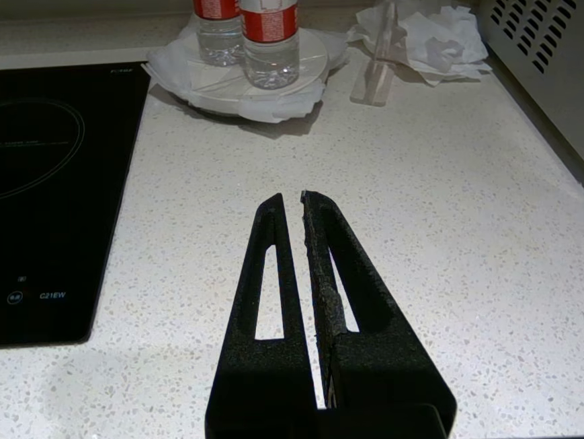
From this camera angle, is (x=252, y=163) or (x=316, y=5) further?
(x=316, y=5)

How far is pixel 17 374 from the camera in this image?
31.2 centimetres

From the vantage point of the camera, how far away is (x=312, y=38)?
577 mm

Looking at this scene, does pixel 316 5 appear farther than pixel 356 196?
Yes

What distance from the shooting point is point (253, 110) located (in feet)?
1.591

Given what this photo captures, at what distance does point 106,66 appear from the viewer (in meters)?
0.596

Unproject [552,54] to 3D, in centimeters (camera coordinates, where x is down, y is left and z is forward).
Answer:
(-17.9, -28.3, 48.5)

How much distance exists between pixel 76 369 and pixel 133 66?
1.431ft

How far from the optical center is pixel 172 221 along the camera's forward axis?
416 millimetres

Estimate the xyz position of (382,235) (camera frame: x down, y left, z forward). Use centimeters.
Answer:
(1.5, -8.3, 41.0)

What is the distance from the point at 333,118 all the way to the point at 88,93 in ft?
1.058

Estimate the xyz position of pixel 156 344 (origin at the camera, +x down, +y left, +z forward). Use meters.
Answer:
(0.097, 0.106, 0.331)

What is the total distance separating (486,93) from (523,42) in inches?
2.68

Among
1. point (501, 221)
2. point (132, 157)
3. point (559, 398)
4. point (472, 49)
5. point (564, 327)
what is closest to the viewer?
point (559, 398)

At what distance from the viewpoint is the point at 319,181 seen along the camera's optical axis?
0.456 meters

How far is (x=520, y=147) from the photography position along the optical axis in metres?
0.500

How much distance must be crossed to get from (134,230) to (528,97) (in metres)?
0.503

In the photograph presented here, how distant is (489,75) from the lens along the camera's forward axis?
1.950 feet

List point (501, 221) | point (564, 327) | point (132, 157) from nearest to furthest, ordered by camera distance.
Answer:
point (564, 327) → point (501, 221) → point (132, 157)

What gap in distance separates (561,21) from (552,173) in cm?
16.0

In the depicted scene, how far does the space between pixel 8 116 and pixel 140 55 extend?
199mm

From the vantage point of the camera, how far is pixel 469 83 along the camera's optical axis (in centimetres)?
58.0

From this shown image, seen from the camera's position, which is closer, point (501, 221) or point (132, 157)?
point (501, 221)
